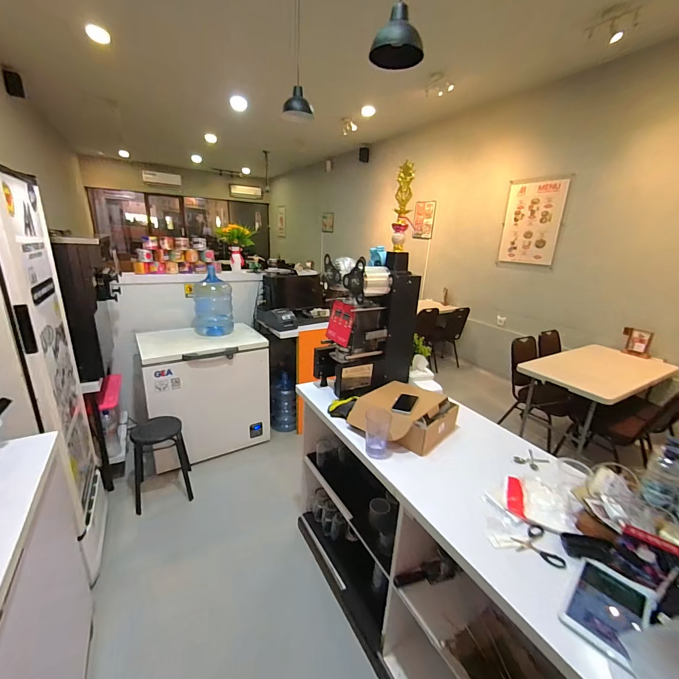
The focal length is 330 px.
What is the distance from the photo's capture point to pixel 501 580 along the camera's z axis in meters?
0.73

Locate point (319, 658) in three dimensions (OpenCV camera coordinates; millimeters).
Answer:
(-85, 1373, 1413)

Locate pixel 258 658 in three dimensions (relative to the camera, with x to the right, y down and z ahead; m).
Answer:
(-0.342, 1.349, 1.386)

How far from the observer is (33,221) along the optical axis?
1.27 metres

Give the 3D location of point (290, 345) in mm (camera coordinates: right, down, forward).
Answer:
(-402, 47, 2694)

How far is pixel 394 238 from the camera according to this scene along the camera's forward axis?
1.39m

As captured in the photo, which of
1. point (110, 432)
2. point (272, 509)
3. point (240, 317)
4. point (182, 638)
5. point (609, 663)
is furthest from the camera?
point (240, 317)

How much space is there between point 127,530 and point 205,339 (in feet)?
3.84

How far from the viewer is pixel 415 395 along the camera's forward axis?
49.75 inches

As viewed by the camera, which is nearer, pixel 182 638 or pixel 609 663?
pixel 609 663

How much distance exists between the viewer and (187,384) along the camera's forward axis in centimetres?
211.6

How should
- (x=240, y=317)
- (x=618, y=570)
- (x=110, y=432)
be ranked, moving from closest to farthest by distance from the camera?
(x=618, y=570)
(x=110, y=432)
(x=240, y=317)

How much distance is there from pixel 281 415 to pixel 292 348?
0.58 meters

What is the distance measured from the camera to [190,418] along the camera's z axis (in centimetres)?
217.6

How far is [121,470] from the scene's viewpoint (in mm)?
2115

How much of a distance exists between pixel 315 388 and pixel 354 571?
0.82 m

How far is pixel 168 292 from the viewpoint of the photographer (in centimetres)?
258.3

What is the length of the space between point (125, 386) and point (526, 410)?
305.7 centimetres

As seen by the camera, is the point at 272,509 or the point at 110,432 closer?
the point at 110,432

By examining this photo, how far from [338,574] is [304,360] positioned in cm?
133.9

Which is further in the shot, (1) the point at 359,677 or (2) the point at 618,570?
(1) the point at 359,677

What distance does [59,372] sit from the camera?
1356 mm

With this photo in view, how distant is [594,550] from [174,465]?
2.19 metres
